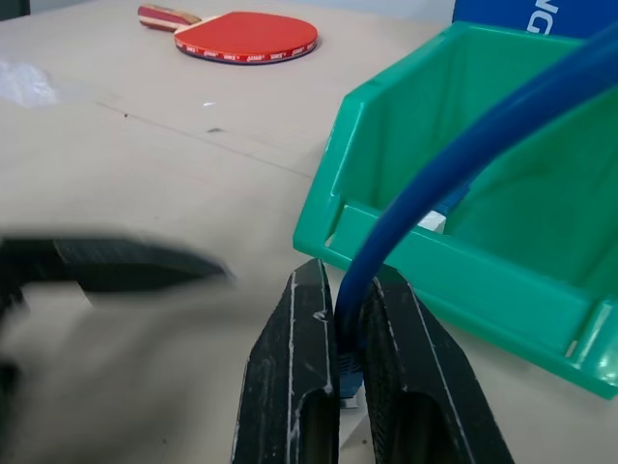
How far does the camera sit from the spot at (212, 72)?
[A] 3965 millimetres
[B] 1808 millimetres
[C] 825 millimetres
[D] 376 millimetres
[D]
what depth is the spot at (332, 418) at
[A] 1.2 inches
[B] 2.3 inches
[B]
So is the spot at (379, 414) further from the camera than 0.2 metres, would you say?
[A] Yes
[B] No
[B]
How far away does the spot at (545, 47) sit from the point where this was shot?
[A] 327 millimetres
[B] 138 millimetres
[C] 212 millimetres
[C]
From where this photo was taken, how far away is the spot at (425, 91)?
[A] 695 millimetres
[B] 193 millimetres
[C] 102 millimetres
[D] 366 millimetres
[B]
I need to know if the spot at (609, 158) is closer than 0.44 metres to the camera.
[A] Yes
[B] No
[A]
